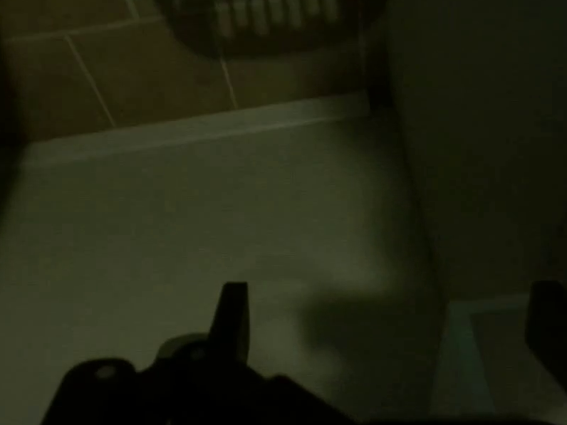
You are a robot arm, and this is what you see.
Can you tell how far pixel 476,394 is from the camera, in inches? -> 14.7
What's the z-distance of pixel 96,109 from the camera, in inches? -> 56.7
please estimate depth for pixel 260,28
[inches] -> 50.6
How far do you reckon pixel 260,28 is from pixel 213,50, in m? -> 0.134
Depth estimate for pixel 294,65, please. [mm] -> 1361
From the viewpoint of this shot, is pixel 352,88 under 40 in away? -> No
